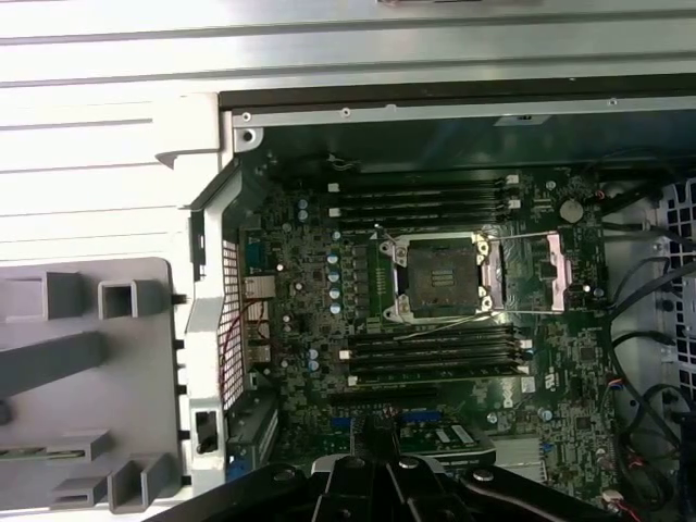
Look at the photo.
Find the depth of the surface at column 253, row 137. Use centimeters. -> About 21.7 cm from the camera.
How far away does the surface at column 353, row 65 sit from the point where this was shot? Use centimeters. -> 38.6 cm, roughly.
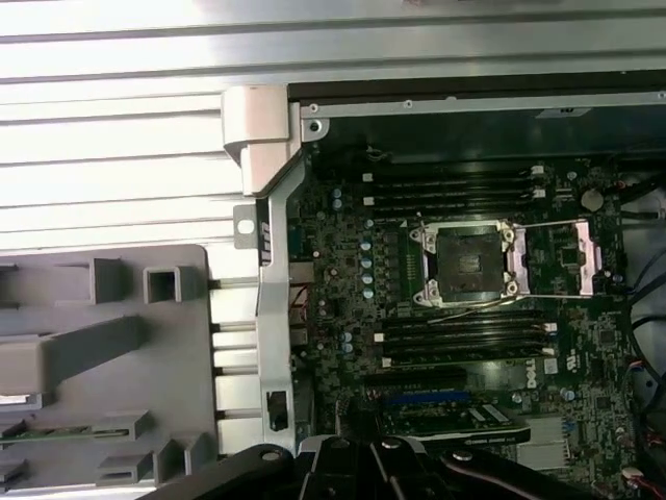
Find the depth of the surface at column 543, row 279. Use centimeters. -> About 36.6 cm from the camera.
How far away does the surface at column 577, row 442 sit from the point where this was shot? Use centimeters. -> 36.2 cm, roughly.
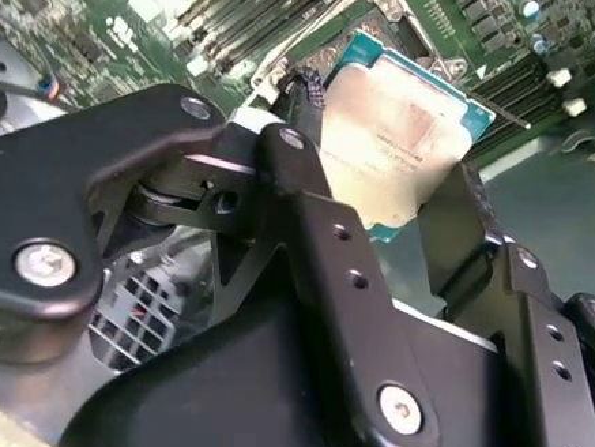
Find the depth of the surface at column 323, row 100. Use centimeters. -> About 14.0 cm from the camera.
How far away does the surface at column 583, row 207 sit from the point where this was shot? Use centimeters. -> 24.7 cm, roughly.
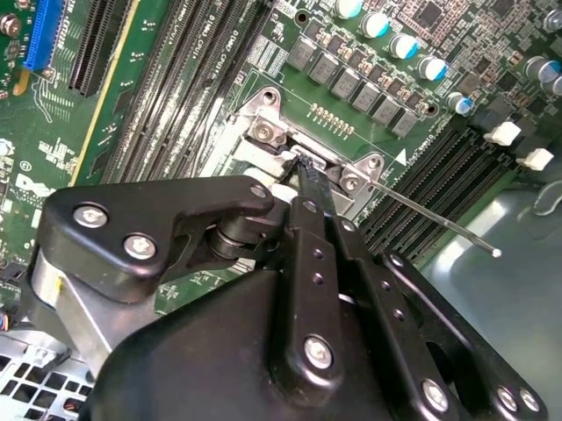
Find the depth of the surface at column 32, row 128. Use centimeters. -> About 15.4 cm from the camera.
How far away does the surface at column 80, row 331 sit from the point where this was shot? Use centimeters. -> 6.9 cm, roughly.
